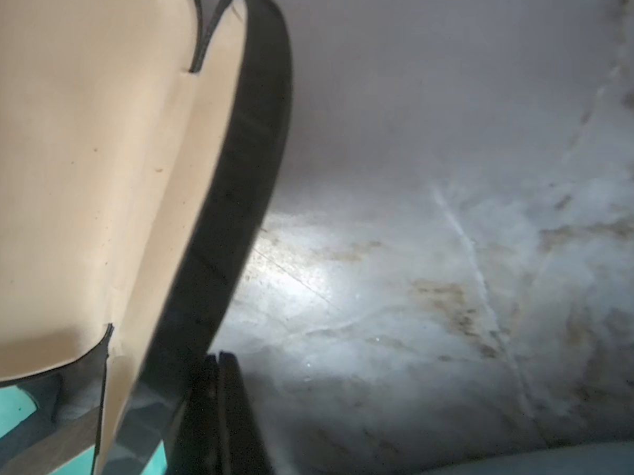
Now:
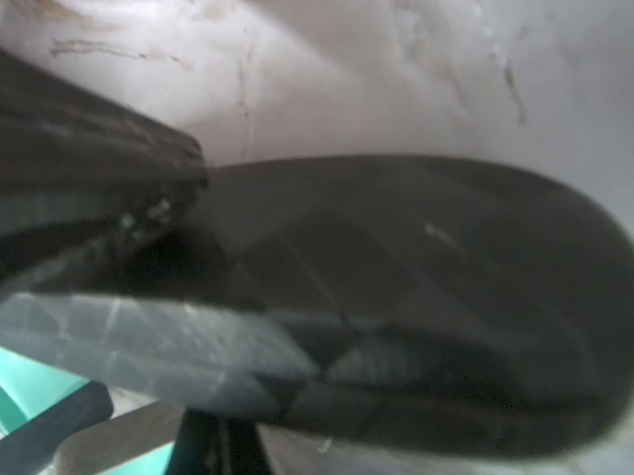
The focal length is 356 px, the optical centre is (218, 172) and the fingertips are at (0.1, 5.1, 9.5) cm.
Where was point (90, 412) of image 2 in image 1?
[28, 440]
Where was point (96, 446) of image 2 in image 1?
[28, 464]
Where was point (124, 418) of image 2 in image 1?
[56, 432]
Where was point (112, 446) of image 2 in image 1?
[43, 460]
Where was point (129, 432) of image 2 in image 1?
[58, 443]
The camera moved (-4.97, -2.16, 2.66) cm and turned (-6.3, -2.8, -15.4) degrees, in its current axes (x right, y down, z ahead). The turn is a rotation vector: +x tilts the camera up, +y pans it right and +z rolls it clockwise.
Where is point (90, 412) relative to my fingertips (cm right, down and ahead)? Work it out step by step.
Same point in image 1: (28, 440)
Lens distortion: small
With the camera's turn undone = (28, 440) rotated by (6.3, 2.8, 15.4) degrees = (8, 327)
Shift in y = 327 - 412 = -85 px
Pixels from centre = 327 - 172 = 155 px
Depth = (focal length * move down - pixels from centre * move ahead) / shift = (356 * (-2.16) - 155 * 2.66) / (-85) = (-768.96 - 412.3) / (-85) = -1181.26 / (-85) = 13.9 cm
Right of the camera ≈ -5.0 cm
Down from the camera ≈ 8.8 cm
From the fingertips = (right, down, depth) - fingertips = (-5.0, 8.8, 13.9) - (0.1, 5.1, 9.5) = (-5.1, 3.7, 4.4) cm
Between the fingers? no
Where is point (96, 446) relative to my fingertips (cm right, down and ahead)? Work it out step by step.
Same point in image 1: (28, 464)
Lens distortion: small
With the camera's turn undone = (28, 464) rotated by (6.3, 2.8, 15.4) degrees = (3, 346)
Shift in y = 346 - 446 = -100 px
Pixels from centre = 346 - 172 = 174 px
Depth = (focal length * move down - pixels from centre * move ahead) / shift = (356 * (-2.16) - 174 * 2.66) / (-100) = (-768.96 - 462.84) / (-100) = -1231.8 / (-100) = 12.3 cm
Right of the camera ≈ -4.2 cm
Down from the camera ≈ 8.9 cm
From the fingertips = (right, down, depth) - fingertips = (-4.2, 8.9, 12.3) - (0.1, 5.1, 9.5) = (-4.3, 3.8, 2.8) cm
Between the fingers? no
